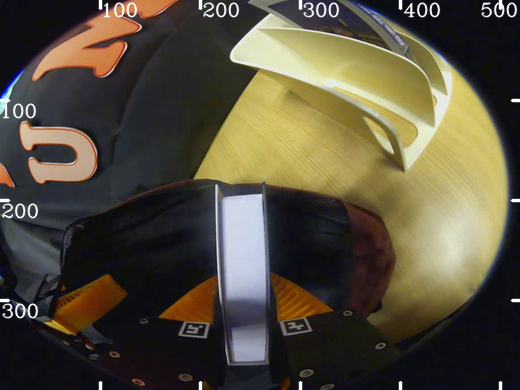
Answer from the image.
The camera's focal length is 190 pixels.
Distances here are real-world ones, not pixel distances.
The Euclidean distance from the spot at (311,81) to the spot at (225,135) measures 44cm.
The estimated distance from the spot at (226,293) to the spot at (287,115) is 38cm.
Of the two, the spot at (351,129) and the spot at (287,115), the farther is the spot at (287,115).
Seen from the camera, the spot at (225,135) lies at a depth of 54cm.
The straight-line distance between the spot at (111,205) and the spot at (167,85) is 55cm.
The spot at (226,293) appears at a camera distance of 10cm.
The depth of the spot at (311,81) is 13cm.
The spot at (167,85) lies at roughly 32cm from the camera.
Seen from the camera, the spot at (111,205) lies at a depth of 53cm.
